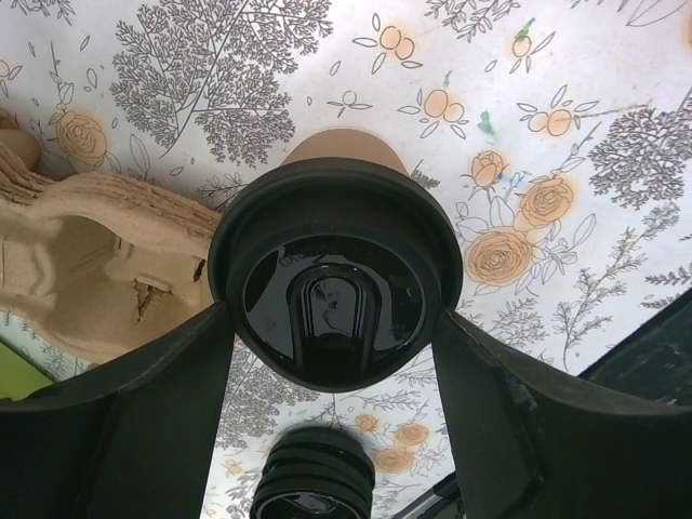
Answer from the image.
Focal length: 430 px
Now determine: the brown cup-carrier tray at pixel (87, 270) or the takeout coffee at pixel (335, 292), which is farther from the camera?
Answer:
the brown cup-carrier tray
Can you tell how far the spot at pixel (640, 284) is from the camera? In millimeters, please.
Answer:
254 mm
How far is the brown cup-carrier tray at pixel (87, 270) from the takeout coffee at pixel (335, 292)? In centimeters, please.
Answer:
15.0 cm
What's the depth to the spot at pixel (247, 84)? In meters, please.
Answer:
0.202 m
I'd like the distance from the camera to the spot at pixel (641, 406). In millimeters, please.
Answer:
66 mm
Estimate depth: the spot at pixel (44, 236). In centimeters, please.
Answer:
18.3 cm
